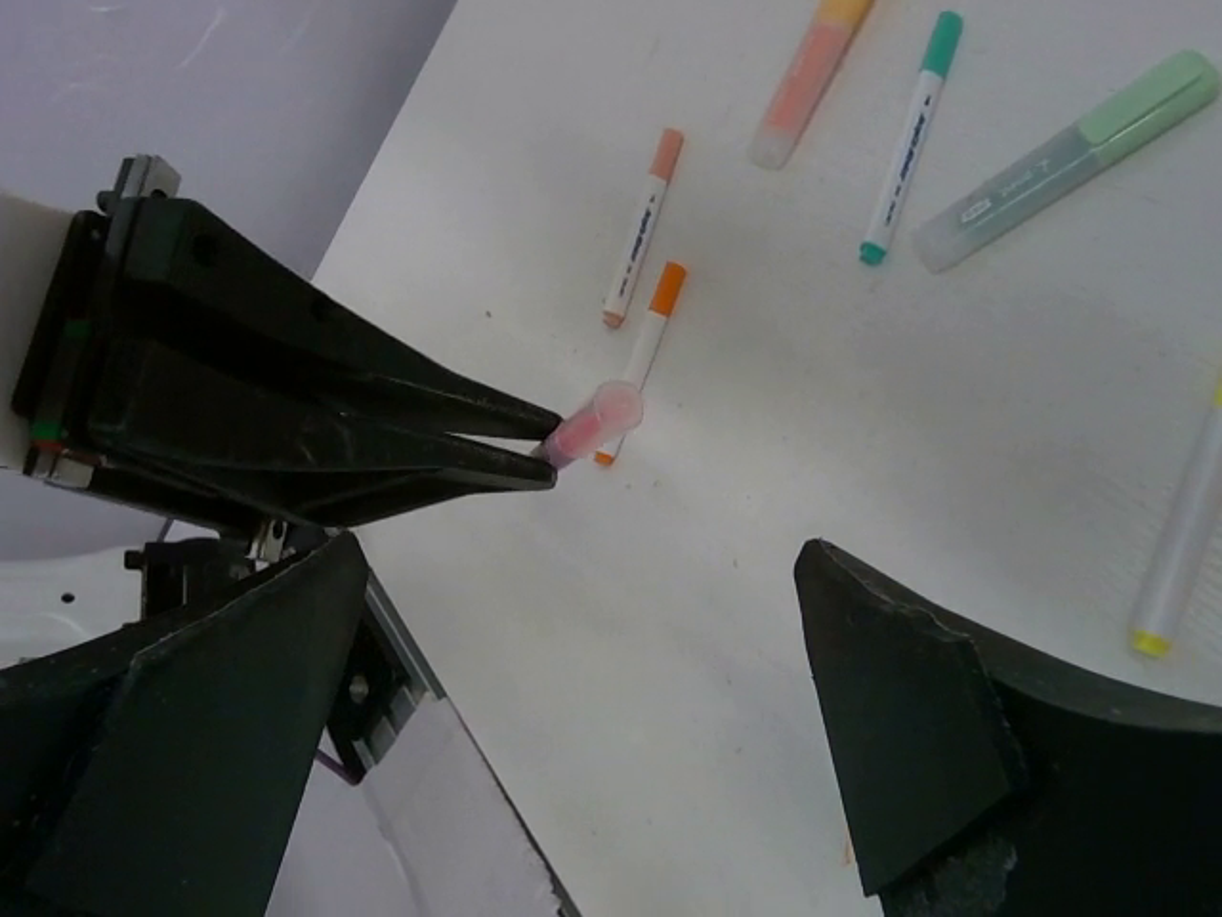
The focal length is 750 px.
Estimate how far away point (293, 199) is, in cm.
69.0
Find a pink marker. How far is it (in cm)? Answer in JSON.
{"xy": [613, 411], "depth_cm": 19.3}
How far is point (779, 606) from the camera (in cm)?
36.2
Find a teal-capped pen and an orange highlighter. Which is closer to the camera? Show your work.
Teal-capped pen: pixel (1173, 90), depth ≈ 28.3 cm
Orange highlighter: pixel (816, 67), depth ≈ 38.6 cm
Depths: 28.3 < 38.6
Closer to the camera: teal-capped pen
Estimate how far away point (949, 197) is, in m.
0.345
